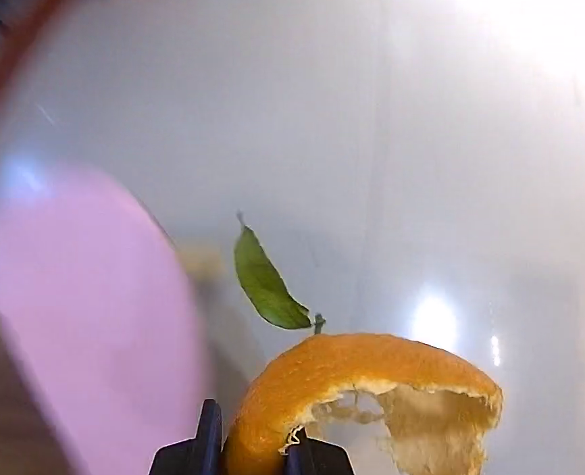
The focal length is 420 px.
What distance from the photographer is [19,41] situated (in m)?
1.07

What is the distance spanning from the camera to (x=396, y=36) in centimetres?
57.2

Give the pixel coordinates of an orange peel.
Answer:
(363, 360)

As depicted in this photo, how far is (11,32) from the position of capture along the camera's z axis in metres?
1.12

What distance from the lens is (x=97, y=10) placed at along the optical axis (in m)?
1.10

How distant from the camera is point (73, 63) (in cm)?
95.5

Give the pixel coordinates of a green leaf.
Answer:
[268,282]

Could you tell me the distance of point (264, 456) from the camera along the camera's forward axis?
3.57 inches

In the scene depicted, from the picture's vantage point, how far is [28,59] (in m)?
1.10
